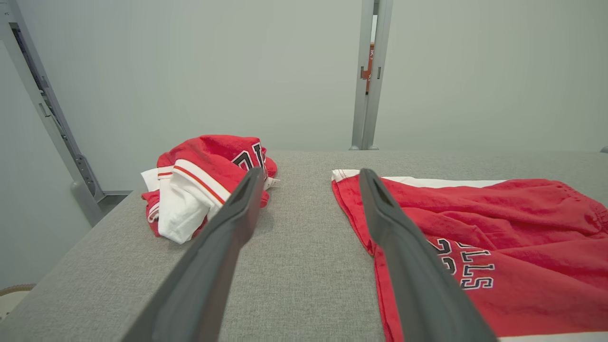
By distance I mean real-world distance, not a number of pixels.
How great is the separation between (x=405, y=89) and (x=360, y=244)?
0.620 m

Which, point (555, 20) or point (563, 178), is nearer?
point (563, 178)

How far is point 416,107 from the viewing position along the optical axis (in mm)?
749

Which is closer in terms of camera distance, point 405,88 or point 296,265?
point 296,265

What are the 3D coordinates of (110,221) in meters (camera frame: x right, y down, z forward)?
(-0.278, 0.084, 0.327)

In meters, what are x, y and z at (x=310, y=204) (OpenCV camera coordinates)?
(0.010, 0.057, 0.318)

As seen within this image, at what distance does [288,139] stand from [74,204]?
0.640 m

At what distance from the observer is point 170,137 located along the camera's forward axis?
781 millimetres

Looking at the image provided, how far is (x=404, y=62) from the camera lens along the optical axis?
2.255 ft

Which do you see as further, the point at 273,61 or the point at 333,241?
the point at 273,61

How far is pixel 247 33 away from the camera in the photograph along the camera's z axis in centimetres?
64.6

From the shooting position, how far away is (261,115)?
75.5cm

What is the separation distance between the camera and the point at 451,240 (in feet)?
0.711

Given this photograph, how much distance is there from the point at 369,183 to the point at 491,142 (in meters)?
0.967

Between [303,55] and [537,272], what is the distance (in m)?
0.667

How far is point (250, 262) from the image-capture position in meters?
0.243

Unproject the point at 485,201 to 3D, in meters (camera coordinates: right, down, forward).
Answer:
(0.222, 0.046, 0.277)

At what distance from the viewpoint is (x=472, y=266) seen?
0.667 ft

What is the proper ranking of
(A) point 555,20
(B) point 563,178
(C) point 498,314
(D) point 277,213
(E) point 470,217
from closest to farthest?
(C) point 498,314
(E) point 470,217
(D) point 277,213
(B) point 563,178
(A) point 555,20

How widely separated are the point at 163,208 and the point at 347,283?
0.216 meters

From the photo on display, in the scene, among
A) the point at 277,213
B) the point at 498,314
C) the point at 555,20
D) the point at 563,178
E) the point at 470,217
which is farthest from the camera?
the point at 555,20

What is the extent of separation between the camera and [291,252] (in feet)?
0.828

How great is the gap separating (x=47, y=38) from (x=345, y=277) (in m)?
0.998
